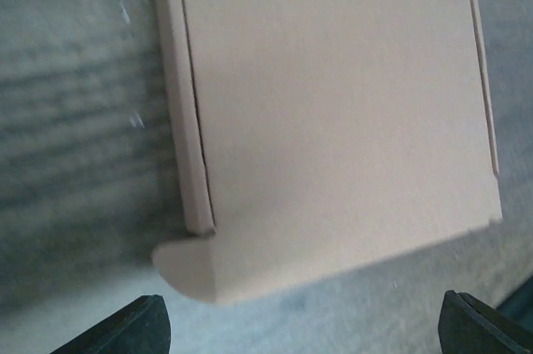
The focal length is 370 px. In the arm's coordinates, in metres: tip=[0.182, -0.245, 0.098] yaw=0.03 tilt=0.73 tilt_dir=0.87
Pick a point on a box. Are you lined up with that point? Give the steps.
Box: pixel (336, 113)
Spot straight below the gripper: (229, 280)
Error right in the image ≈ 0.052 m
Error up in the image ≈ 0.073 m
Image right, in the arm's axes = (cos(yaw), sin(yaw)) = (cos(0.03), sin(0.03)) = (1.000, 0.030)
Image up, in the arm's axes = (-sin(yaw), cos(yaw)) = (-0.030, 1.000)
Move = error right × image right + error up × image up = 0.052 × (1.000, 0.030) + 0.073 × (-0.030, 1.000) = (0.050, 0.075) m
New position = tip + move = (0.182, -0.245) + (0.050, 0.075) = (0.232, -0.170) m
Distance to move = √(0.050² + 0.075²) = 0.090 m
Lined up (within 0.02 m)? 0.090 ≥ 0.02, so no
